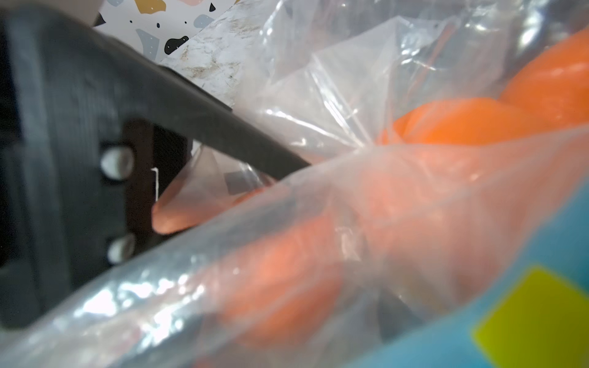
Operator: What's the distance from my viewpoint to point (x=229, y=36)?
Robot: around 28.9cm
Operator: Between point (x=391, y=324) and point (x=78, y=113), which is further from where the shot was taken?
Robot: point (x=391, y=324)
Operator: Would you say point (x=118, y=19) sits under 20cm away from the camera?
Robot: no
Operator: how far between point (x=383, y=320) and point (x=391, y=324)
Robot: around 0.5cm
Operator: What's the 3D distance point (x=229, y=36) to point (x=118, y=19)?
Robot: around 21.0cm
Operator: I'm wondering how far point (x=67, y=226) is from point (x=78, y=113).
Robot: around 2.6cm
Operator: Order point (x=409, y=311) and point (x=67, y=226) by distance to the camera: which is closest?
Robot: point (x=67, y=226)
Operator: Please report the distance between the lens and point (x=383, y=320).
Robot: around 8.3cm
